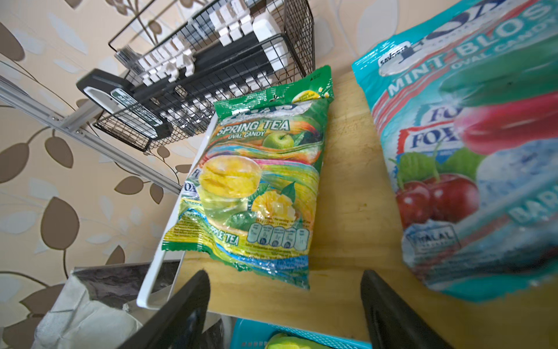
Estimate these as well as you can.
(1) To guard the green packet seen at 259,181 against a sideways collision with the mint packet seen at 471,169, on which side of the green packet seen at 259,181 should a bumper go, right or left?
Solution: right
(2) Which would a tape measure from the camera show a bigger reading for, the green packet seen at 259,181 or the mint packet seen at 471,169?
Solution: the green packet
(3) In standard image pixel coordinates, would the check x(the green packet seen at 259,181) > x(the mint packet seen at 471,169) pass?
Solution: no
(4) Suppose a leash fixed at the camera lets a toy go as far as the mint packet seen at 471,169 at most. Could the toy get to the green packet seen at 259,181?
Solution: no
